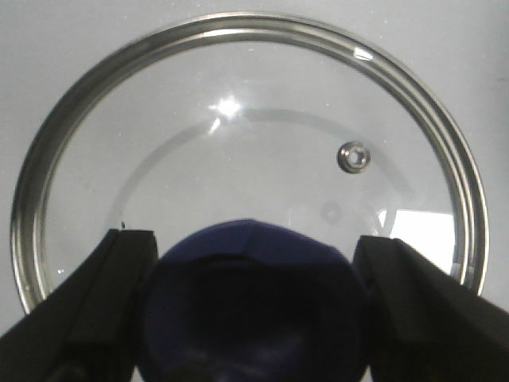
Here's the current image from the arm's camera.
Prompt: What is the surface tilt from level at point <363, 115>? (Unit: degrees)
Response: 0

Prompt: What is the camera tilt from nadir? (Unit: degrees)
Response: 12

